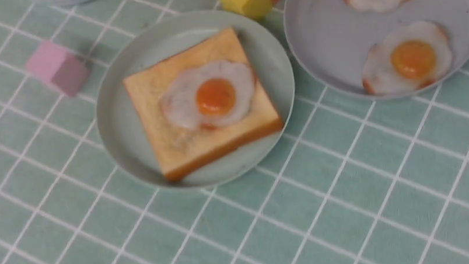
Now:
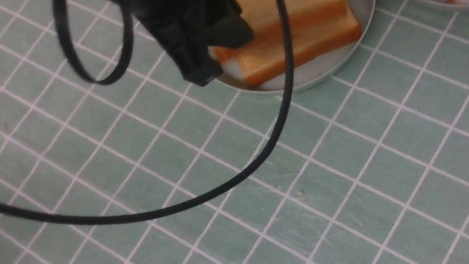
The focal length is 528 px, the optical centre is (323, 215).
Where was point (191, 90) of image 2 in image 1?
[108, 186]
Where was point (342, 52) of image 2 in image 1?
[266, 143]
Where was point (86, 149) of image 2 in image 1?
out of view
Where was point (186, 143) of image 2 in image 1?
[105, 244]
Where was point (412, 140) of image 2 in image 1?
[339, 231]
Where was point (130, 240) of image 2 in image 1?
out of view
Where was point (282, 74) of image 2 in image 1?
[203, 168]
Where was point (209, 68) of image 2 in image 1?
moved
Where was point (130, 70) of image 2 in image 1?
[43, 165]
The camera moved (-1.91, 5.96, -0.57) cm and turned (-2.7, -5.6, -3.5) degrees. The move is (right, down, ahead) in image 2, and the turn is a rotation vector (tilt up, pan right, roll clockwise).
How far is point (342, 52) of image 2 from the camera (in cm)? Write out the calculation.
In image 1: (266, 143)
Lens distortion: small
With the camera's turn undone = (266, 143) rotated by (2.7, 5.6, 3.5) degrees = (323, 116)
Disparity in y = 116 - 52 = 64 px
Pixels from centre = 116 - 215 = -99 px
Depth = (focal length * move down - pixels from centre * move ahead) / disparity = (528 * 5.96 - (-99) * (-0.57)) / 64 = (3146.88 - 56.43) / 64 = 3090.45 / 64 = 48.3 cm
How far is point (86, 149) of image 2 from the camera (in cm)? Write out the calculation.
In image 1: out of view, so can't triangulate
Depth by eye ≈ 52.5 cm
